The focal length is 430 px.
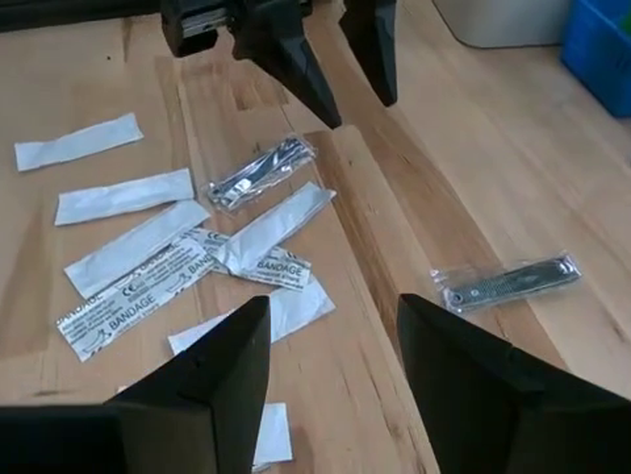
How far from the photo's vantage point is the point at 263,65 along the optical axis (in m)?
0.266

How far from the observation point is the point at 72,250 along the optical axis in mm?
261

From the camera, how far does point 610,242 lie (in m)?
0.285

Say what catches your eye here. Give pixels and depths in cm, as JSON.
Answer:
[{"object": "baskets", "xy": [630, 63], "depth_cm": 33.0}]

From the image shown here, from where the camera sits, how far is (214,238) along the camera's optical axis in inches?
10.60

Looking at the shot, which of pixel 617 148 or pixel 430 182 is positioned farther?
pixel 617 148

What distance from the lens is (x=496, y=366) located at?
6.9 centimetres

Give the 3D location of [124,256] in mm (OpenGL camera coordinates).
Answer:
(-118, -12, -259)

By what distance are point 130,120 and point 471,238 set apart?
0.271 meters

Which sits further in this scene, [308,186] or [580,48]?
[580,48]

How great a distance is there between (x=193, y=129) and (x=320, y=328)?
0.626ft

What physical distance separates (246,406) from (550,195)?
297 mm

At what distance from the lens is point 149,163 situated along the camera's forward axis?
0.309 m

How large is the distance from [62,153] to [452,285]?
291mm

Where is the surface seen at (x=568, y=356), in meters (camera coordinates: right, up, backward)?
(0.138, -0.065, -0.237)

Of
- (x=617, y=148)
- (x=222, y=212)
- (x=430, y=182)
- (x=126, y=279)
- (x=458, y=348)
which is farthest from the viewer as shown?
(x=617, y=148)

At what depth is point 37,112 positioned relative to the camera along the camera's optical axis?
0.337 metres

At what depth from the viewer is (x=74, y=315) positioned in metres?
0.234
